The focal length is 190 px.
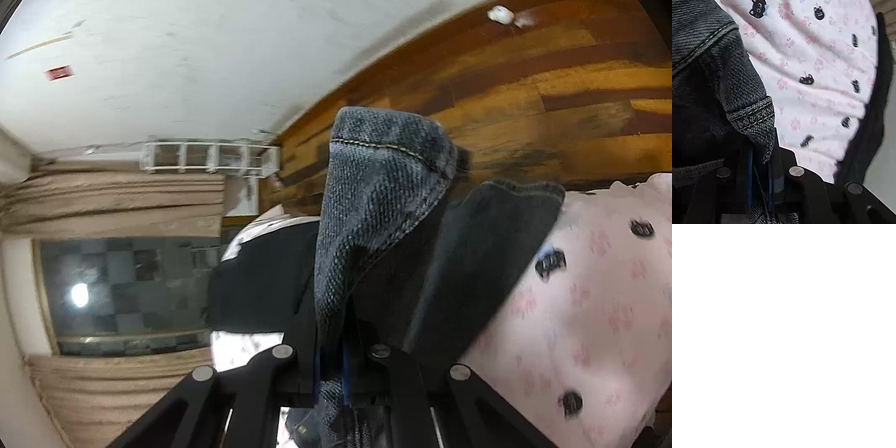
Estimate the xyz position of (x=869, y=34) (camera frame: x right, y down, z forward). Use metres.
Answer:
(0.252, -0.210, 0.482)

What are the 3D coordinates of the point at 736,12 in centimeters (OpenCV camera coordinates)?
(-7.0, -15.2, 26.1)

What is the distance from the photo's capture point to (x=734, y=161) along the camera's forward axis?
0.094 metres

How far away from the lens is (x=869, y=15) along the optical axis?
1.593 feet

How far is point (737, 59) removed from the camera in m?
0.085

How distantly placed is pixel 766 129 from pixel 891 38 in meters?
1.853

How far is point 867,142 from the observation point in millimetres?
531

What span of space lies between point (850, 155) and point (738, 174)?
1.629ft

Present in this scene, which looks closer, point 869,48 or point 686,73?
point 686,73

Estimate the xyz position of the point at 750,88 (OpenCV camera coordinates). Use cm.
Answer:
(-1.6, -1.1, 8.9)

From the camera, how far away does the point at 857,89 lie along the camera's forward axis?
490 mm

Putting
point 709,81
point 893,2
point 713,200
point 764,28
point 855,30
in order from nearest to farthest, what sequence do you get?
point 713,200, point 709,81, point 764,28, point 855,30, point 893,2

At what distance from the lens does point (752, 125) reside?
0.093m

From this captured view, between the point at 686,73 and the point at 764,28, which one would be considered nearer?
the point at 686,73

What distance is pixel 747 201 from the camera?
0.075 meters

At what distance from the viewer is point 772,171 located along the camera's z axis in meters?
0.089

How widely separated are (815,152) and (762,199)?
0.347m

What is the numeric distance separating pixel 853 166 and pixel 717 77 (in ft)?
1.729

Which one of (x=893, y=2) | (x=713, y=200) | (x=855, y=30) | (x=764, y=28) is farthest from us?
(x=893, y=2)

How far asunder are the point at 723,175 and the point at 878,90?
541 mm

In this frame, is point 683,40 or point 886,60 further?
point 886,60

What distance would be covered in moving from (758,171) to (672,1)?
99 mm

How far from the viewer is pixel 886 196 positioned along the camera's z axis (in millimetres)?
1025
